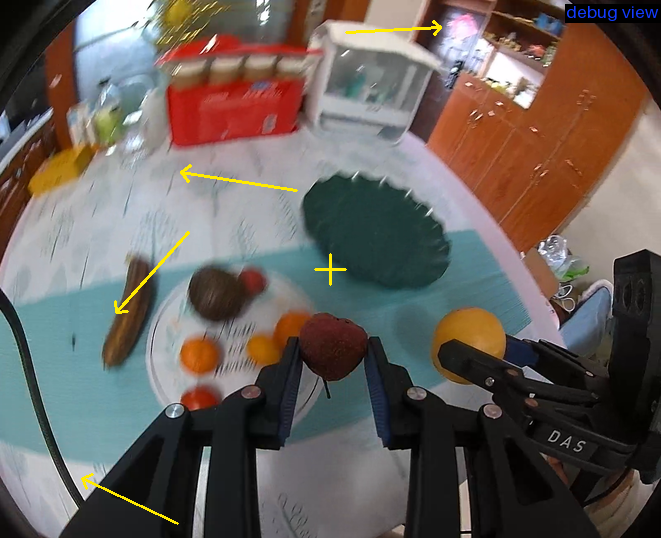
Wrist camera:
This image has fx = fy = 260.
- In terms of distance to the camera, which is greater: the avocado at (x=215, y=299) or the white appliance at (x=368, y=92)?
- the white appliance
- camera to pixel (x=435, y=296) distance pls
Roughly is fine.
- ~0.35 m
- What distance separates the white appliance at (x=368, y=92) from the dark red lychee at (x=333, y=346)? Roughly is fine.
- ~0.58 m
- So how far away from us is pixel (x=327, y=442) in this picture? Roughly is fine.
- ~0.21 m
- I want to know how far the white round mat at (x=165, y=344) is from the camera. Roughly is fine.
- ~0.23 m
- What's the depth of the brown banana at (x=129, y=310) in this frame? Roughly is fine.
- ~0.20 m
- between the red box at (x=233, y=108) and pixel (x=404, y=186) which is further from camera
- pixel (x=404, y=186)
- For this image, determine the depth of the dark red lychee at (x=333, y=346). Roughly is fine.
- ~0.10 m
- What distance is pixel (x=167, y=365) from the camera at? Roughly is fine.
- ~0.21 m
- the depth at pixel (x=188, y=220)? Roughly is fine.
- ~0.33 m
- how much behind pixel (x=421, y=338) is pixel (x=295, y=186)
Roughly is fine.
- ~0.12 m
